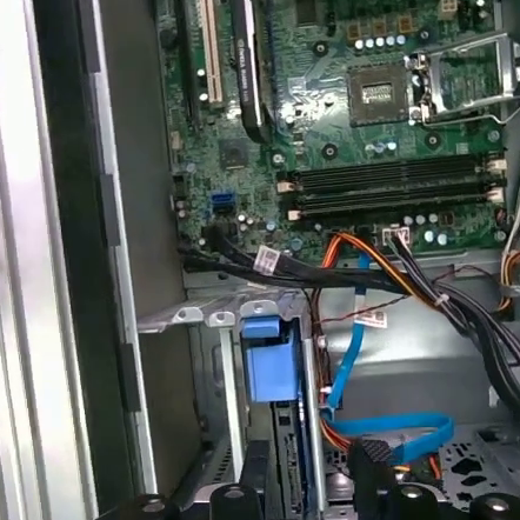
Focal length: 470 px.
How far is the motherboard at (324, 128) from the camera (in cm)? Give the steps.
True size ≈ 24.8 cm
Edge pixels: (167, 128), (501, 128)
Apparent size = 501 - 167 = 334 px
Depth = focal length * true size / apparent size = 470 * 24.8 / 334 = 34.9 cm
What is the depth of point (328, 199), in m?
0.343
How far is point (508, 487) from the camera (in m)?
0.293
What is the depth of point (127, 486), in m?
0.213
